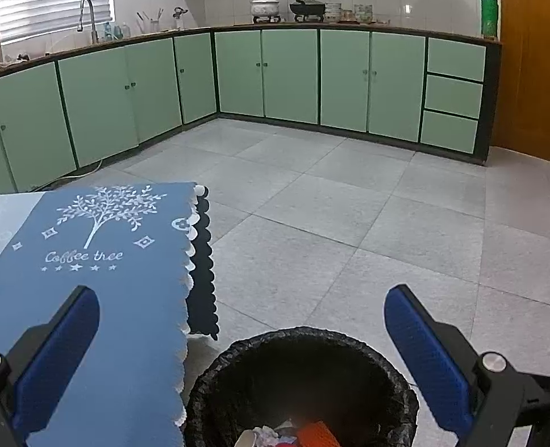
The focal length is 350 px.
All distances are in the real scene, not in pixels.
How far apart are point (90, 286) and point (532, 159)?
2685 millimetres

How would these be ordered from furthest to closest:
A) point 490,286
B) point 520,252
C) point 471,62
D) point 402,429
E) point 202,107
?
point 202,107
point 471,62
point 520,252
point 490,286
point 402,429

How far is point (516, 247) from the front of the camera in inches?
48.10

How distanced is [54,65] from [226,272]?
58.58 inches

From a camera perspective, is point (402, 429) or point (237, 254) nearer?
point (402, 429)

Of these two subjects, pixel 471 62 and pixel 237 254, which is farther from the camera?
pixel 471 62

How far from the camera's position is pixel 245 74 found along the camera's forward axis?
97.91 inches

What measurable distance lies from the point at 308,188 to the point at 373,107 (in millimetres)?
847

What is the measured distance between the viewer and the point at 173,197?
0.591m

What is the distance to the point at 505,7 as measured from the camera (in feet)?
5.469

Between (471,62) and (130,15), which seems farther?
(130,15)

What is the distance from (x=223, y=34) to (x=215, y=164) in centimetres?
120.0

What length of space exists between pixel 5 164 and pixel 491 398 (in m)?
2.040

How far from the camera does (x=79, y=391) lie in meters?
0.275

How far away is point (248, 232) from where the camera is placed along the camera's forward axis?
4.581ft

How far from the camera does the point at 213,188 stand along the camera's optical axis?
1.724 meters

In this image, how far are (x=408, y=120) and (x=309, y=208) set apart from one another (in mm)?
1023

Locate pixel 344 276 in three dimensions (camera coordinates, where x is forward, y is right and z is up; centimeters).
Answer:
(116.6, 23.8, -18.3)

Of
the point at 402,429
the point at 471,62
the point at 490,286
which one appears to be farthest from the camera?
the point at 471,62

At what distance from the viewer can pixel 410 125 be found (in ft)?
6.658

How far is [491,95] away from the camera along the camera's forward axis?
64.99 inches

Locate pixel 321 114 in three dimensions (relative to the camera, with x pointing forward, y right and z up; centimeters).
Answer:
(232.7, 33.5, 75.1)

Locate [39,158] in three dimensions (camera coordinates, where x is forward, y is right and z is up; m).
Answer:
(1.604, -1.314, 0.342)
